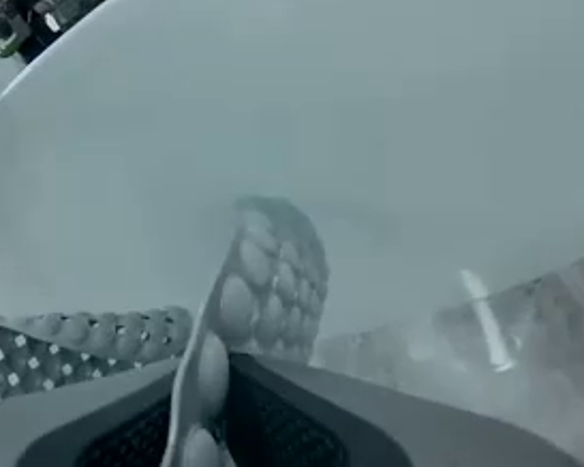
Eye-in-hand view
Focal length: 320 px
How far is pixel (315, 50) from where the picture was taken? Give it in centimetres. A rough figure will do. 20 centimetres
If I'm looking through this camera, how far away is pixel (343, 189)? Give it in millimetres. 292 millimetres
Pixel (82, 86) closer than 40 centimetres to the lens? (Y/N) Y
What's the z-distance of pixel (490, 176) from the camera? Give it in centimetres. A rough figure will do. 30 centimetres
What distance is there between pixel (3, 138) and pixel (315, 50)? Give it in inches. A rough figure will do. 11 inches
